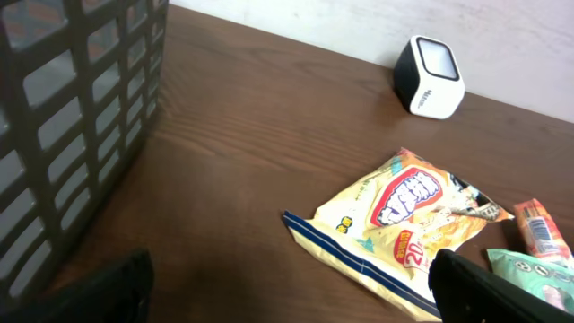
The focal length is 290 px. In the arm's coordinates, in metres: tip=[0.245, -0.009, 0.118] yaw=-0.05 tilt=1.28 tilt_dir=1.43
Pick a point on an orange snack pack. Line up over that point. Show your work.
Orange snack pack: at (547, 247)
Where the gripper would land: below the image
Offset right in the image ≈ 0.293 m
Offset up in the image ≈ 0.104 m
Image right, in the arm's axes = (cos(yaw), sin(yaw)) = (cos(-0.05), sin(-0.05)) = (0.999, -0.050)
Image up, in the arm's axes = (-sin(yaw), cos(yaw)) = (0.050, 0.999)
Move = offset right · image right + offset up · image up = 0.293 · (0.999, -0.050) + 0.104 · (0.050, 0.999) = (0.298, 0.089) m
Goal = tip + move = (0.245, -0.009) + (0.298, 0.089) = (0.543, 0.080) m
Length of the move = √(0.298² + 0.089²) = 0.311 m
Lined up before the move (within 0.02 m)? 0.311 ≥ 0.02, so no
